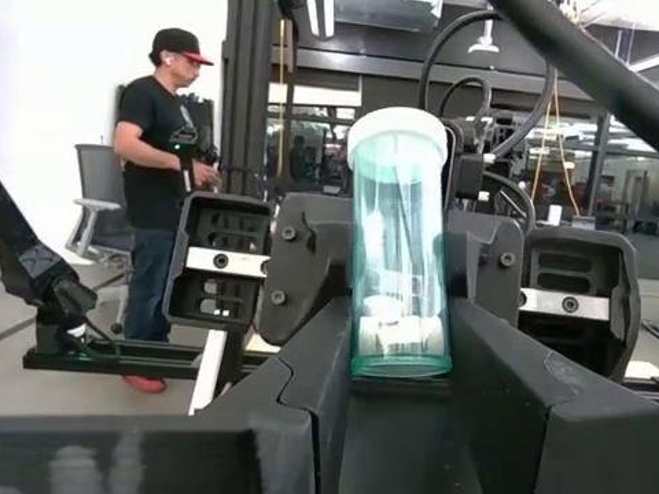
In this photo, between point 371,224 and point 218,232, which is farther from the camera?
point 218,232

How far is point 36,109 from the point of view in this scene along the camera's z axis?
391.5cm

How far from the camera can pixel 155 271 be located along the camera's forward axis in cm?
227.3

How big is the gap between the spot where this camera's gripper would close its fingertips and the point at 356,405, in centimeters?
53.4

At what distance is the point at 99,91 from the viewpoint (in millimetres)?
3944

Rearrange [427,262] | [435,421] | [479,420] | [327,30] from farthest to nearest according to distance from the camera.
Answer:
[327,30] > [435,421] > [427,262] > [479,420]

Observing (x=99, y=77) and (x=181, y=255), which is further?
(x=99, y=77)

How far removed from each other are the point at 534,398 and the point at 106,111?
4.53 m

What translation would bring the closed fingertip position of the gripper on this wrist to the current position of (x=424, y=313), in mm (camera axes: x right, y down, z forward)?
(2, -3, -11)

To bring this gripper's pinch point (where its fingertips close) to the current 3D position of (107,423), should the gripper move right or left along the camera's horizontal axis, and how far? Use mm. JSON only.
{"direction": "left", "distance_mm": 37}

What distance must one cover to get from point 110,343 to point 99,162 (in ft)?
9.41

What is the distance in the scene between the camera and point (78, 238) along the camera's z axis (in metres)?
3.30

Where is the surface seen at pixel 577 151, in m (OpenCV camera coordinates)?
(2.517, -0.970, 4.349)

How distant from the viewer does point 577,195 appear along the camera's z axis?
172.88 inches

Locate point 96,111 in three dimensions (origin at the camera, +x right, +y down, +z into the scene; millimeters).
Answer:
(-1977, -1156, 3967)

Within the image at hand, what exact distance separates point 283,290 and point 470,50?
4189 millimetres

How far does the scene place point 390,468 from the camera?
1.569ft

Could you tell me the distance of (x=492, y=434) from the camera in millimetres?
77

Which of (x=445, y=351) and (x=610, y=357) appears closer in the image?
(x=445, y=351)

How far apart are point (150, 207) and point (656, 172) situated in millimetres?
4777

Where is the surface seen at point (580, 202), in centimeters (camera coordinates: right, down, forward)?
(256.8, -45.8, 439.4)

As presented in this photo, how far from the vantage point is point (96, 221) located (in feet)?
10.11

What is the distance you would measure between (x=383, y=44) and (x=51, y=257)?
4185 millimetres

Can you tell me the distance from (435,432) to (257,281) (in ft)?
1.46

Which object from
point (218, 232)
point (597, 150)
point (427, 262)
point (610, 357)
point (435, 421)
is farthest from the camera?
point (597, 150)

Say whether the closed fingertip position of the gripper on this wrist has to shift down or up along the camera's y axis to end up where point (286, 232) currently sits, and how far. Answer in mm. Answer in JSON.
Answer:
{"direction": "up", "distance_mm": 23}

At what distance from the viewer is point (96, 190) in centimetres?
321.0
